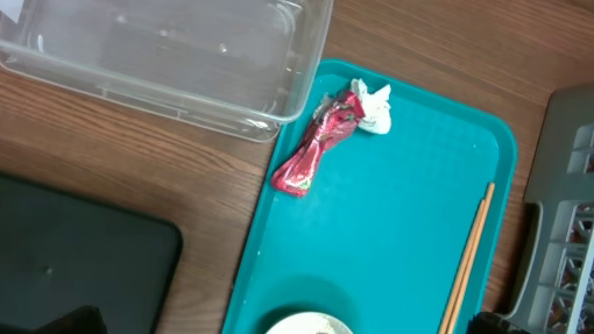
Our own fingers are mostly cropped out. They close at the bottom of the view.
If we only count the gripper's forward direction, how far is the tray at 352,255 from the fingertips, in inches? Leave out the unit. 12.3
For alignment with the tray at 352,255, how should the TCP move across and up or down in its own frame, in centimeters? 8.0 to the right; 20.0 down
